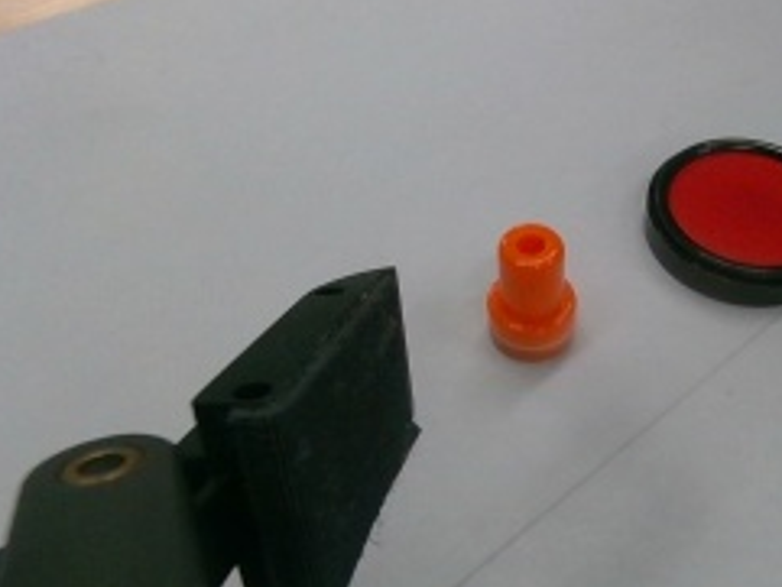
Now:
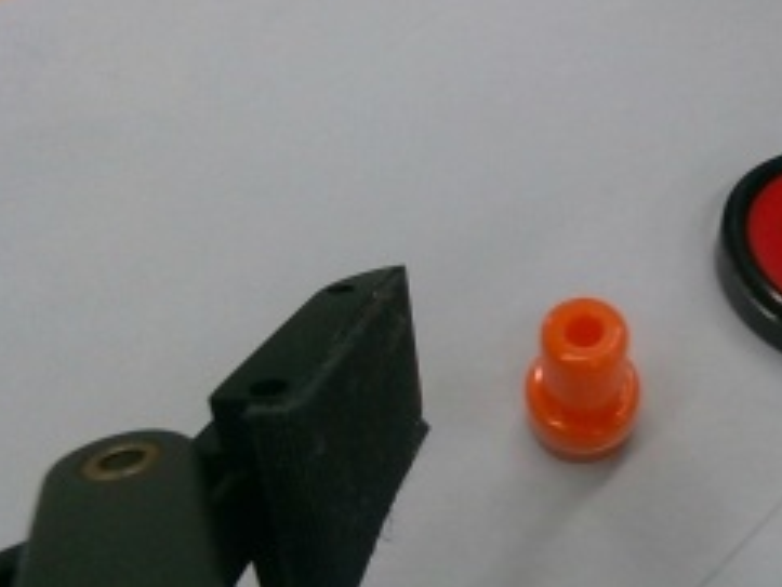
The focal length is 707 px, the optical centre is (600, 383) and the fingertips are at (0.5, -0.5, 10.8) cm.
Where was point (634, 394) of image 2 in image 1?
[572, 307]
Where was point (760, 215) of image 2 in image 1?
[679, 188]
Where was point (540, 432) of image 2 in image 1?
[497, 335]
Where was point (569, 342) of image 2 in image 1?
[520, 252]
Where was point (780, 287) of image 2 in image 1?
[694, 241]
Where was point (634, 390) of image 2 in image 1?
[572, 305]
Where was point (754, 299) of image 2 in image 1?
[672, 251]
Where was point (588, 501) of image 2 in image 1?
[534, 389]
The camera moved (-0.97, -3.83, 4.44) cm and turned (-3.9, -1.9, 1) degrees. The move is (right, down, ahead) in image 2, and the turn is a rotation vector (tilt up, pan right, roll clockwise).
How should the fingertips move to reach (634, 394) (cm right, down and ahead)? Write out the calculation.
Same point in image 1: (572, 307)
Lens distortion: small
Corrected for the turn = (572, 307) rotated by (3.9, 1.9, -1) degrees = (594, 258)
Disparity in y = 258 − 394 = -136 px
Pixels from centre = 258 − 383 = -125 px
Depth = (focal length × move down − pixels from centre × move ahead) ÷ disparity = (707 × (-3.83) − (-125) × 4.44) ÷ (-136) = (-2707.81 − (-555)) ÷ (-136) = -2152.81 ÷ (-136) = 15.8 cm
Right of the camera = (x − centre x) × depth ÷ focal length = (634 − 600) × 15.8 ÷ 707 = 0.8 cm
Down from the camera = (y − centre y) × depth ÷ focal length = (394 − 383) × 15.8 ÷ 707 = 0.2 cm
Offset = (right, down, depth) − fingertips = (0.8, 0.2, 15.8) − (0.5, -0.5, 10.8) = (0.3, 0.7, 5.0) cm
Would the fingertips close on that exact spot? no
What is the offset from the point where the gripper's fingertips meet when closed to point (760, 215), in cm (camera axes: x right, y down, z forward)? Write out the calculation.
Same point in image 1: (679, 188)
Lens distortion: small
Corrected for the turn = (679, 188) rotated by (3.9, 1.9, -1) degrees = (701, 133)
Disparity in y = 133 − 215 = -82 px
Pixels from centre = 133 − 383 = -250 px
Depth = (focal length × move down − pixels from centre × move ahead) ÷ disparity = (707 × (-3.83) − (-250) × 4.44) ÷ (-82) = (-2707.81 − (-1110)) ÷ (-82) = -1597.81 ÷ (-82) = 19.5 cm
Right of the camera = (x − centre x) × depth ÷ focal length = (760 − 600) × 19.5 ÷ 707 = 4.4 cm
Down from the camera = (y − centre y) × depth ÷ focal length = (215 − 383) × 19.5 ÷ 707 = -4.6 cm
Offset = (right, down, depth) − fingertips = (4.4, -4.6, 19.5) − (0.5, -0.5, 10.8) = (3.9, -4.1, 8.7) cm
Would the fingertips close on that exact spot? no
